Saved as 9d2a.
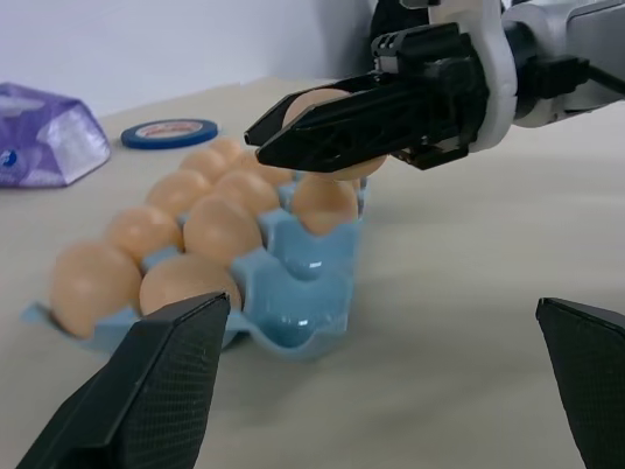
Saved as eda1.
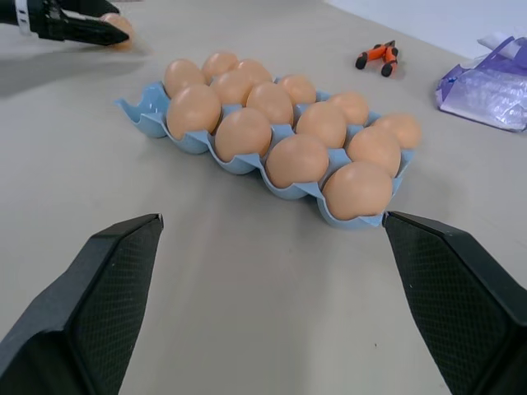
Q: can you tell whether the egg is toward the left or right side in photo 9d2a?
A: left
